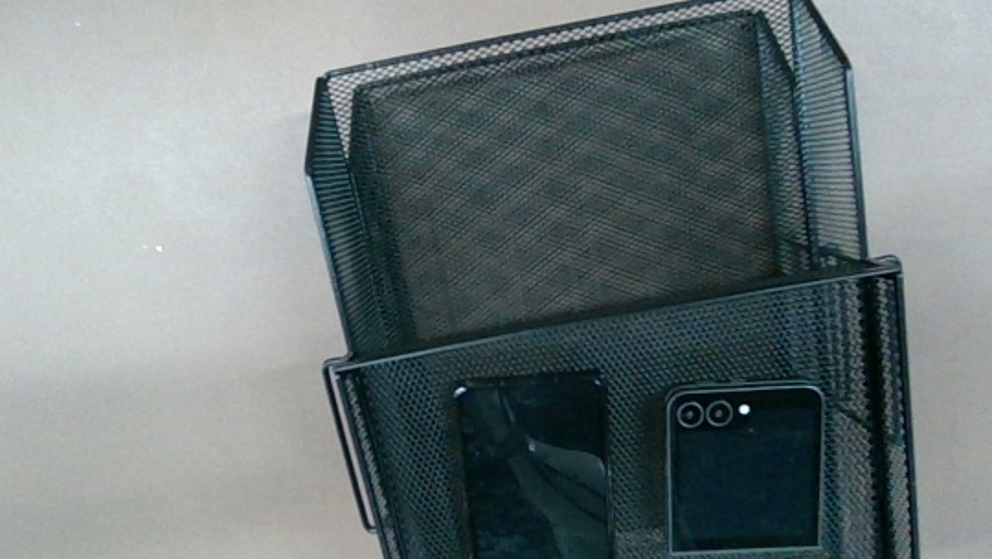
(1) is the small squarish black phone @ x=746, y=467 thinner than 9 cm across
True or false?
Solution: True
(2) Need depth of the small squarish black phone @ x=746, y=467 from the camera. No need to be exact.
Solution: 33 cm
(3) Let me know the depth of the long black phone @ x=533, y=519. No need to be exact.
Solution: 34 cm
